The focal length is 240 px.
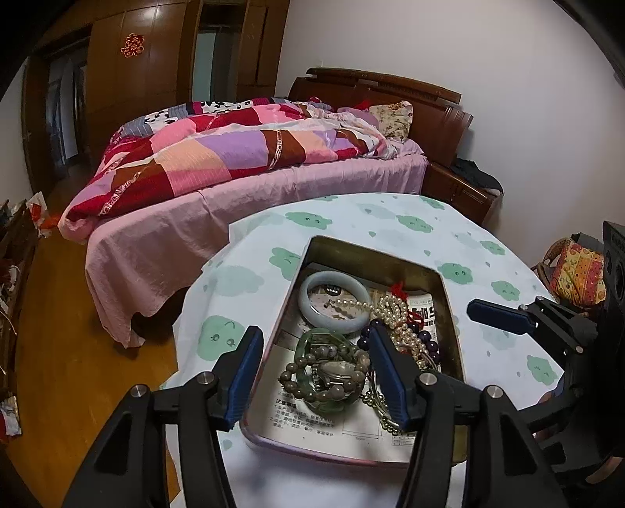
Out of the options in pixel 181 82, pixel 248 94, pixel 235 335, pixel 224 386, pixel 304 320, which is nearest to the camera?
pixel 224 386

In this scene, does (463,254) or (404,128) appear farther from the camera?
(404,128)

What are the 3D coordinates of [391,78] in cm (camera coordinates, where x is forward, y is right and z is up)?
(150.3, 65.6, 164.2)

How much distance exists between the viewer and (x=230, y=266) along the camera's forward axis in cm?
25.5

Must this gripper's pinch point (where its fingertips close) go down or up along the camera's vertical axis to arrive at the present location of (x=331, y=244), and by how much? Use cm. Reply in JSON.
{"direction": "up", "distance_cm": 6.1}

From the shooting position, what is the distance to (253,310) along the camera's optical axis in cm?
21.6

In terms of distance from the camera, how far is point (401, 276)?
10.08 inches

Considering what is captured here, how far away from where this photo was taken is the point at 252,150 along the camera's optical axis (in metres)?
0.77

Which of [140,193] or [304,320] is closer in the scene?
[304,320]

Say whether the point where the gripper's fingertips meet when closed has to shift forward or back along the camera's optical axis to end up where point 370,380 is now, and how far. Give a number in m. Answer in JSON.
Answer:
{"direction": "forward", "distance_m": 0.050}

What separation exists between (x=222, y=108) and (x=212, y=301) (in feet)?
6.64

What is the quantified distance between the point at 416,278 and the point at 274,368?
177 mm

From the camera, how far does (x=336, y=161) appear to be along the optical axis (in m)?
1.05

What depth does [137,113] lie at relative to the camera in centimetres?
177.1

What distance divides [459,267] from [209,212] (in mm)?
684

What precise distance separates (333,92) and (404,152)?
1182 millimetres

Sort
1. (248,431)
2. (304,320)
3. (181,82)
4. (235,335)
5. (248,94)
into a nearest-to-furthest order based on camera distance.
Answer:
1. (248,431)
2. (235,335)
3. (304,320)
4. (181,82)
5. (248,94)

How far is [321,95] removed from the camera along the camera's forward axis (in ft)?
6.60

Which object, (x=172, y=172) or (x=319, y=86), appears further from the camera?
(x=319, y=86)

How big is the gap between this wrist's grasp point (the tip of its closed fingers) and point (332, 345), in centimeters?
6.1

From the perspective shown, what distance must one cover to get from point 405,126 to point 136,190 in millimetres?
1713

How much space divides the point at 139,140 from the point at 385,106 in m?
1.71

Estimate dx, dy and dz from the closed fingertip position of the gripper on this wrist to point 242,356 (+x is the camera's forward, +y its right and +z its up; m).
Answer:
(-0.039, -0.030, -0.001)

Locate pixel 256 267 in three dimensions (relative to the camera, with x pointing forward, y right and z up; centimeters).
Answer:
(25.7, -6.4, 0.3)

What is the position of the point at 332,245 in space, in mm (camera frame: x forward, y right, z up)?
(252, 18, 25)

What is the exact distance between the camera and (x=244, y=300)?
0.22 m

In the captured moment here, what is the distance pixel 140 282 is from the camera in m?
0.62
